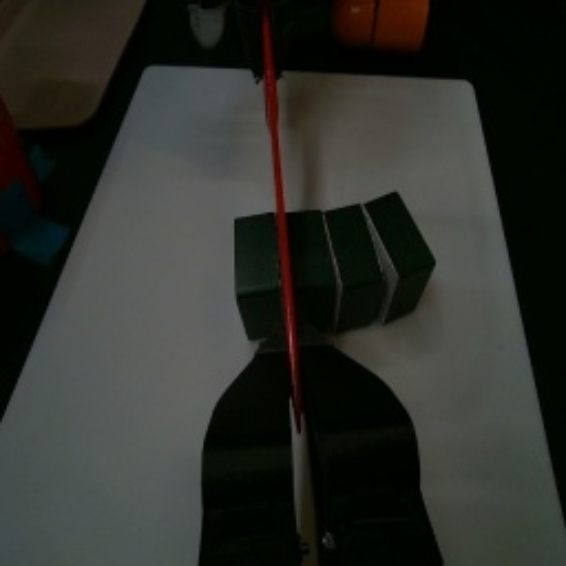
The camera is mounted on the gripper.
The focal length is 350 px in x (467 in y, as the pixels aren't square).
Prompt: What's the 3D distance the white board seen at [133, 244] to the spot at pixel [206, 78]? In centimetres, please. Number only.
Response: 11.9

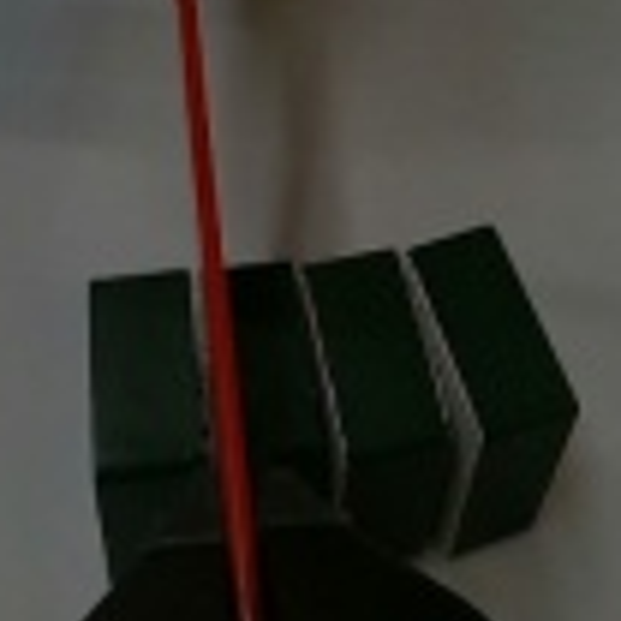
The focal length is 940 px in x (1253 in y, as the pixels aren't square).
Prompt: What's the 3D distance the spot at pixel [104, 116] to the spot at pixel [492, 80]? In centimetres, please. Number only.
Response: 10.7

